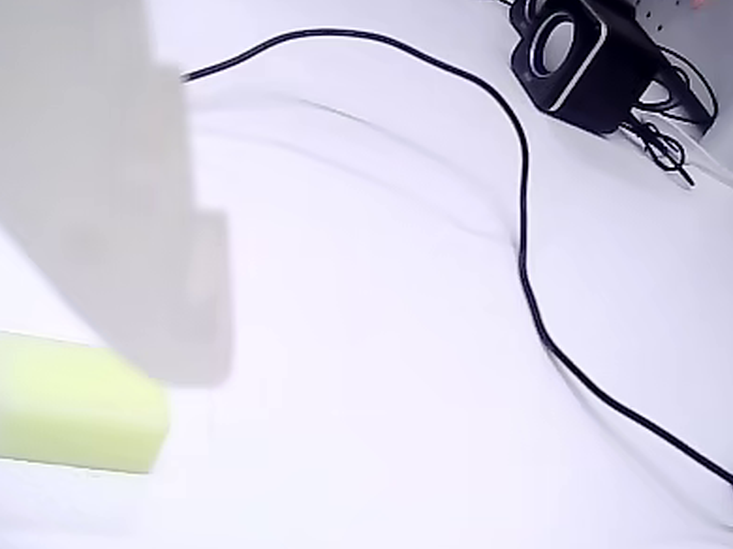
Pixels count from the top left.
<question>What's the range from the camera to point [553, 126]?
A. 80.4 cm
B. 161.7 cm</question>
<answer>A</answer>
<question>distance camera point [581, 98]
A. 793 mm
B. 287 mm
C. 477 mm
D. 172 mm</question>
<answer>A</answer>
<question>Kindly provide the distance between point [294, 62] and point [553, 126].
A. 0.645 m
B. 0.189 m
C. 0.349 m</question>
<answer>B</answer>
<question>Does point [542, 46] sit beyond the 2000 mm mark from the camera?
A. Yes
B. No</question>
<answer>B</answer>
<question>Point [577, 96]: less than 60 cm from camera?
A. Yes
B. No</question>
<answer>B</answer>
